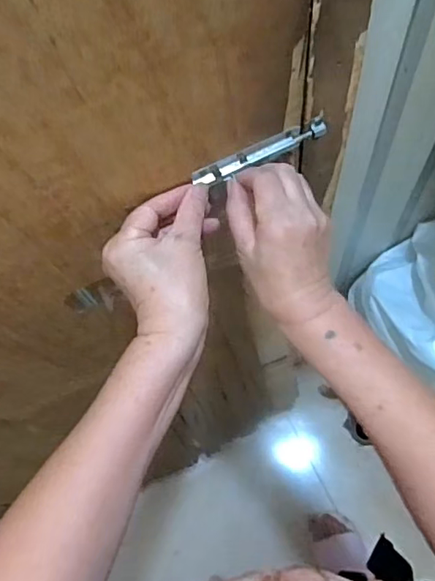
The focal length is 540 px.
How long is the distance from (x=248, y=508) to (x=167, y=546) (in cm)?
19.1

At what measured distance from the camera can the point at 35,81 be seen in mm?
268

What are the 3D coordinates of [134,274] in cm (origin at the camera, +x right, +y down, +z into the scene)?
(-5.6, -1.3, 38.1)

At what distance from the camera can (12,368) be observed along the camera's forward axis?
0.586 m

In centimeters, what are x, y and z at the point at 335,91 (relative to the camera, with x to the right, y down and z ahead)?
(9.3, -15.6, 40.2)

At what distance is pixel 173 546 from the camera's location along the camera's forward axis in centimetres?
128.6

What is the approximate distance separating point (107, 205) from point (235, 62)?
0.470 feet

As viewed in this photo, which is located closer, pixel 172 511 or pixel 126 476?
pixel 126 476

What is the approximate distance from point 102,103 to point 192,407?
88.0 centimetres

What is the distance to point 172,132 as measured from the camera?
353 millimetres

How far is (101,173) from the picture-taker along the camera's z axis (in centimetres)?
36.1

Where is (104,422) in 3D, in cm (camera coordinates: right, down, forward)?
(-7.0, 8.0, 36.3)

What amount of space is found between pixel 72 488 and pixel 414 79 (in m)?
0.418

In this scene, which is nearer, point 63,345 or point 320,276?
point 320,276

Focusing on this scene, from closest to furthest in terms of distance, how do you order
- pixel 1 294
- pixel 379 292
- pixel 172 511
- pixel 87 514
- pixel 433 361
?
pixel 87 514 < pixel 1 294 < pixel 433 361 < pixel 379 292 < pixel 172 511

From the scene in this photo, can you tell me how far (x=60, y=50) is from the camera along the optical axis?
0.258m

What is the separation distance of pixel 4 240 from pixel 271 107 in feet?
0.691

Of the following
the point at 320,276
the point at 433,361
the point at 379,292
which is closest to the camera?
the point at 320,276

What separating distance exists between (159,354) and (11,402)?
355 millimetres

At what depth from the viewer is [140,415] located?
0.368 meters

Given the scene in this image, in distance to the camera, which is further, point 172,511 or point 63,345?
point 172,511

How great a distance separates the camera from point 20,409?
69.0 cm

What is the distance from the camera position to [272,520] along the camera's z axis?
130.2cm
